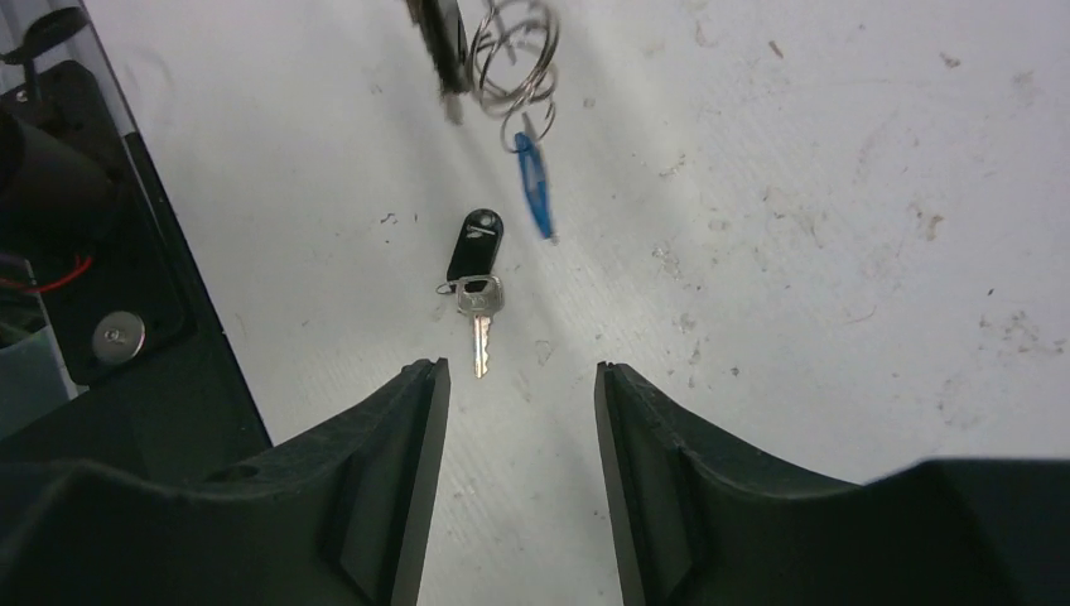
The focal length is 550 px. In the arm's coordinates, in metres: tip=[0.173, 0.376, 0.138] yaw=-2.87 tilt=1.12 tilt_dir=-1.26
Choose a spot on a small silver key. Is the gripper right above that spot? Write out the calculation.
Small silver key: at (481, 303)
Where the gripper would land: (549, 402)
Offset right in the image ≈ -0.036 m
Offset up in the image ≈ 0.051 m
Image right, in the arm's axes = (cos(yaw), sin(yaw)) = (cos(-2.87), sin(-2.87)) = (-0.963, -0.268)
Image up, in the arm's axes = (-sin(yaw), cos(yaw)) = (0.268, -0.963)
Move = offset right × image right + offset up × image up = -0.036 × (-0.963, -0.268) + 0.051 × (0.268, -0.963) = (0.048, -0.039) m
Target = tip + move = (0.173, 0.376) + (0.048, -0.039) = (0.221, 0.337) m
Distance to move = √(0.048² + (-0.039)²) = 0.062 m
Lined up (within 0.02 m)? 0.062 ≥ 0.02, so no
